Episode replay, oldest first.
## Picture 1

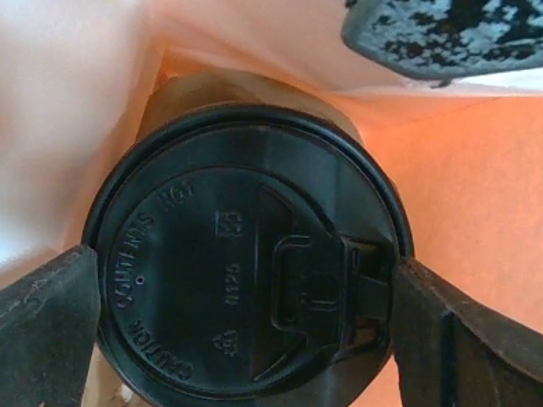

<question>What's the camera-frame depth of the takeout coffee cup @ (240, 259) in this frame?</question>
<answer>~147 mm</answer>
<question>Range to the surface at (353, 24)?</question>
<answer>~69 mm</answer>
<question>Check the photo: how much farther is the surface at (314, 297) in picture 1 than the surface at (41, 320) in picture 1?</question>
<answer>~35 mm</answer>
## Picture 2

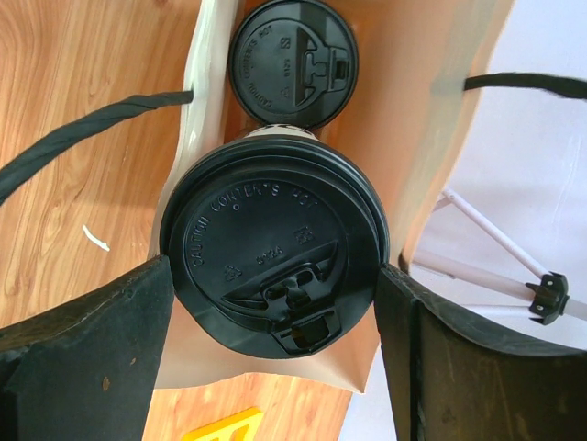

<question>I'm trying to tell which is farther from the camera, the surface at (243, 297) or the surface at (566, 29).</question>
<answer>The surface at (566, 29)</answer>
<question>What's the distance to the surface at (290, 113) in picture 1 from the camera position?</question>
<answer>~145 mm</answer>
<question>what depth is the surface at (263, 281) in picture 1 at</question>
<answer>~147 mm</answer>
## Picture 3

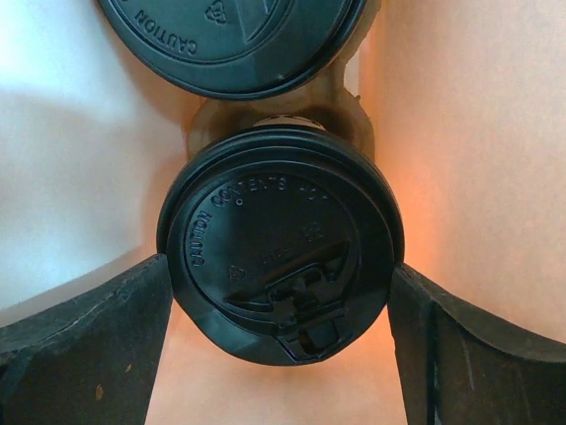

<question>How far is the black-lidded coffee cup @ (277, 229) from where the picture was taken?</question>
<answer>~134 mm</answer>
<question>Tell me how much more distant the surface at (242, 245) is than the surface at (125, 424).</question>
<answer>~28 mm</answer>
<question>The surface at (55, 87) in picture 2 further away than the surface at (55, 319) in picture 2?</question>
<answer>Yes</answer>
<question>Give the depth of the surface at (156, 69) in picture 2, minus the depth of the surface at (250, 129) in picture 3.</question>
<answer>206 mm</answer>
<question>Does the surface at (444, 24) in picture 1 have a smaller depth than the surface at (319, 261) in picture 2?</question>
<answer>Yes</answer>
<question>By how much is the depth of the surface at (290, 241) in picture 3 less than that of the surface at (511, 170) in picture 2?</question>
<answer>546 mm</answer>
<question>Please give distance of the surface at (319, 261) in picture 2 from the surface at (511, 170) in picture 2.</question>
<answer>~664 mm</answer>
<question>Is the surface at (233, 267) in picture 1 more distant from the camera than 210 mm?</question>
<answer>No</answer>
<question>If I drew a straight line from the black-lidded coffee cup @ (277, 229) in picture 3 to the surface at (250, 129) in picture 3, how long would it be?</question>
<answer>~32 mm</answer>
